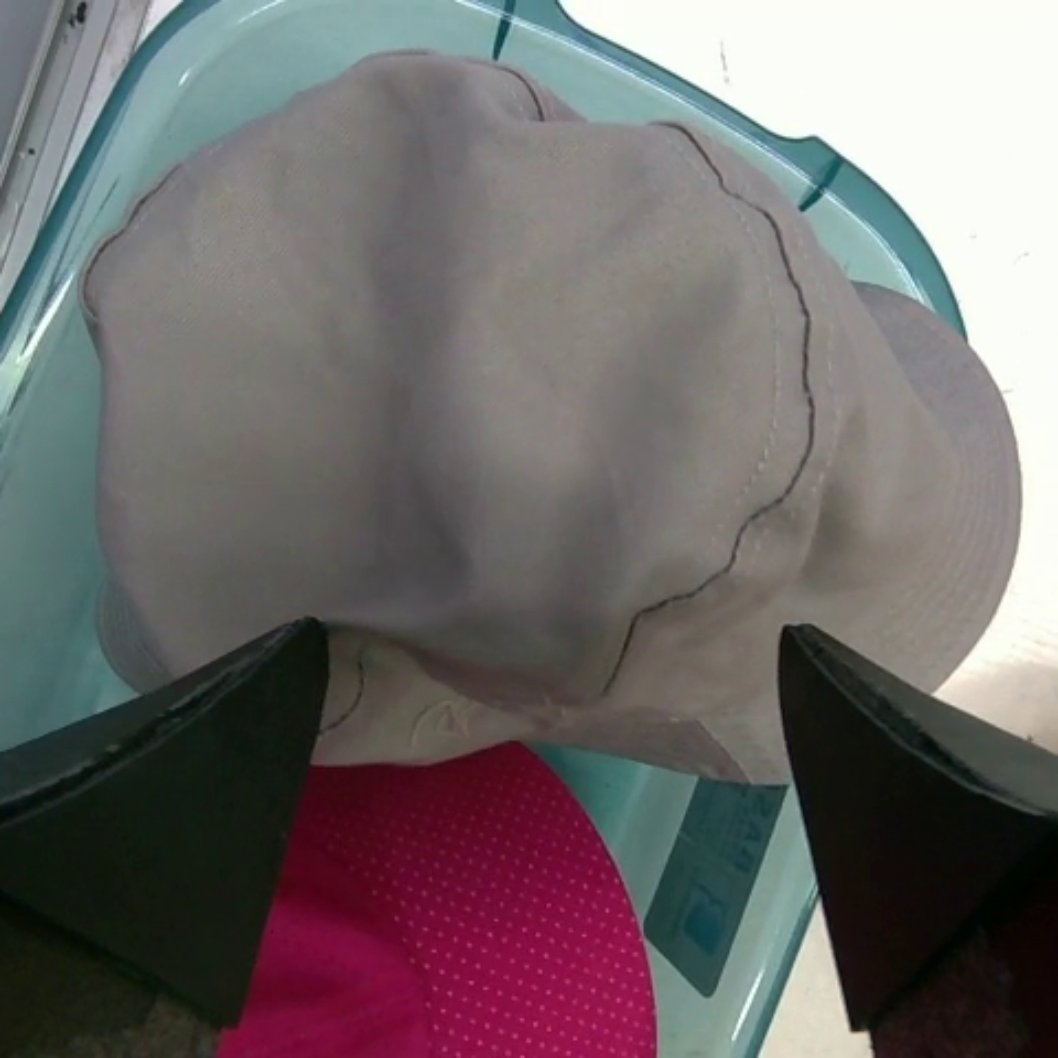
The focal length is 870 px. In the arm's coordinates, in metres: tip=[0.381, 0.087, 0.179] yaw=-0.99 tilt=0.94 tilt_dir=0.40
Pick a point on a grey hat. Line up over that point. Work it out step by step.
Grey hat: pixel (497, 384)
Spot straight below the gripper: (554, 638)
Gap right in the picture ≈ -0.012 m
Gap up in the picture ≈ 0.042 m
Picture right, in the arm's axes = (cos(yaw), sin(yaw)) = (cos(-0.99), sin(-0.99)) = (0.549, -0.836)
Picture up, in the arm's axes = (-sin(yaw), cos(yaw)) = (0.836, 0.549)
Move = gap right × picture right + gap up × picture up = -0.012 × (0.549, -0.836) + 0.042 × (0.836, 0.549) = (0.029, 0.033) m
Goal = tip + move = (0.381, 0.087) + (0.029, 0.033) = (0.410, 0.120) m
Length of the move = √(0.029² + 0.033²) = 0.044 m
Lined up to begin with (within 0.02 m)? 0.044 ≥ 0.02, so no
